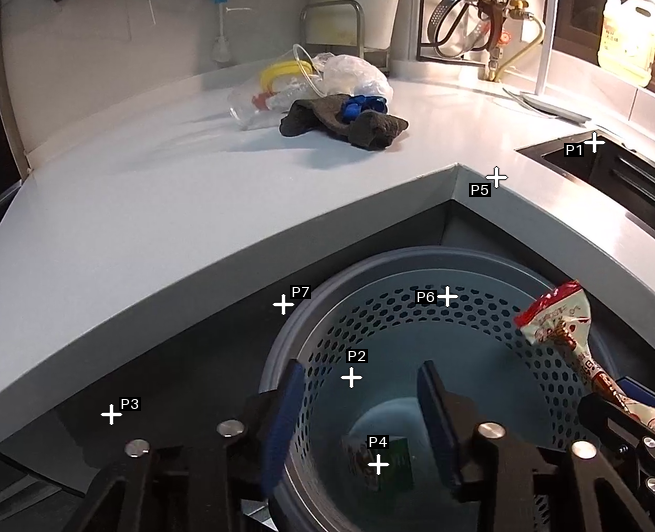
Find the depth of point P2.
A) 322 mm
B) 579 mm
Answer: A
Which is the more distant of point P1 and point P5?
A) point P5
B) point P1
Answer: B
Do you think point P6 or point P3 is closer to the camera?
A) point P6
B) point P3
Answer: B
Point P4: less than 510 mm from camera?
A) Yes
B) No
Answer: A
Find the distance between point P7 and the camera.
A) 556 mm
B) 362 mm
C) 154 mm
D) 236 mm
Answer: D
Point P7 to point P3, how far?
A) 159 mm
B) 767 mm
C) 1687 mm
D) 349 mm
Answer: A
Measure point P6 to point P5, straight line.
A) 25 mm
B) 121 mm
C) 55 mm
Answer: B
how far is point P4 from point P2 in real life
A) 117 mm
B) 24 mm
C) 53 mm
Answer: A
